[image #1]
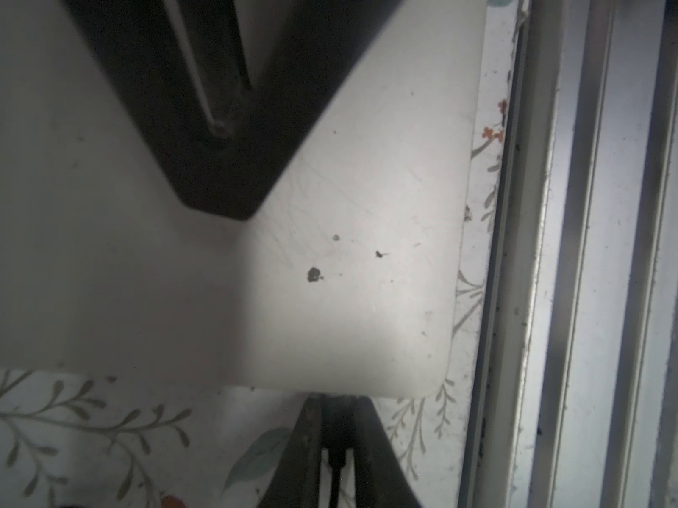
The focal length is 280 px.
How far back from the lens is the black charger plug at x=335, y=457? 6.7 centimetres.
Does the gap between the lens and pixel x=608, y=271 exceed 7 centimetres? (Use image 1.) Yes.
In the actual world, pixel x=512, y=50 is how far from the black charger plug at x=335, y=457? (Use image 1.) 13.8 centimetres.
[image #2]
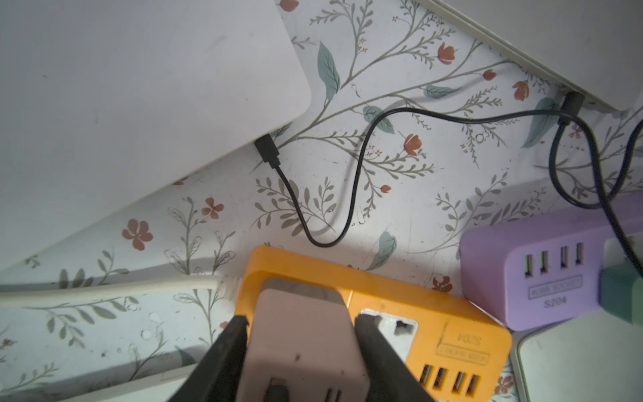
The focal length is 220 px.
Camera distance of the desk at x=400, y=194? 13.4 centimetres.
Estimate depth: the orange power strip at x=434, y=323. 12.2 centimetres.
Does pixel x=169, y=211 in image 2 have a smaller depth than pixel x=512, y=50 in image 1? No.
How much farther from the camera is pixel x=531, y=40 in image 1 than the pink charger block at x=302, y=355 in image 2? 4.6 centimetres.
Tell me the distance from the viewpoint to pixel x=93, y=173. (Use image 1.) 7.8 centimetres.
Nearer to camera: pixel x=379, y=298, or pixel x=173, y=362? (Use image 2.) Pixel x=379, y=298.
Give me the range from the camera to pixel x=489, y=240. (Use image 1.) 10.6 centimetres.
